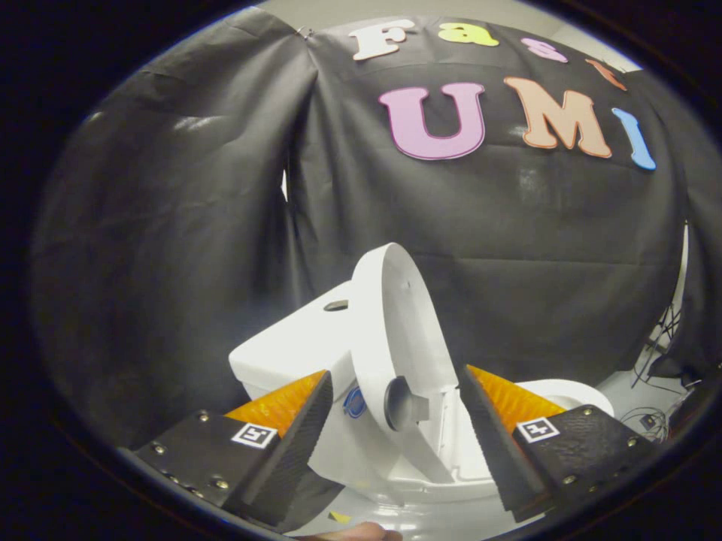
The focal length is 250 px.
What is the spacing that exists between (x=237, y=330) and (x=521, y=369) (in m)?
0.906

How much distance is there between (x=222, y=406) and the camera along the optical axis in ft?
1.683

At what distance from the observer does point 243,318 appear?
594 mm

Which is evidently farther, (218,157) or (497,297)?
(497,297)

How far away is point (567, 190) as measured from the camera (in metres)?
0.490

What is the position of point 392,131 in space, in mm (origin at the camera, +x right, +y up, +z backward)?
(77, 492, -644)

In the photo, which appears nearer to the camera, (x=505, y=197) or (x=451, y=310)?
(x=505, y=197)

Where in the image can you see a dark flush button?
(335,305)

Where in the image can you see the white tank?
(297, 342)

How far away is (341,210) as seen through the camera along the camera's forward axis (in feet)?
2.462

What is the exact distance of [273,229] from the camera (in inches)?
26.62

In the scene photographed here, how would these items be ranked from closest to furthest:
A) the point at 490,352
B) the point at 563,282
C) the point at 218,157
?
the point at 218,157
the point at 563,282
the point at 490,352

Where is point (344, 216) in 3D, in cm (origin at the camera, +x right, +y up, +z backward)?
(-5.6, 19.5, -75.3)

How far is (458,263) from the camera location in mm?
665

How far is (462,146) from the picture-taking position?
577 mm

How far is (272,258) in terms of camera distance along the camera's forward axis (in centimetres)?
68.5

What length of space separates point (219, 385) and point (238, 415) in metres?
0.609

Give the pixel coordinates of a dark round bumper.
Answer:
[400,403]

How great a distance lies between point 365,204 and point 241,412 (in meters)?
0.709

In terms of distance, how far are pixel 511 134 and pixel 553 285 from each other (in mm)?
534
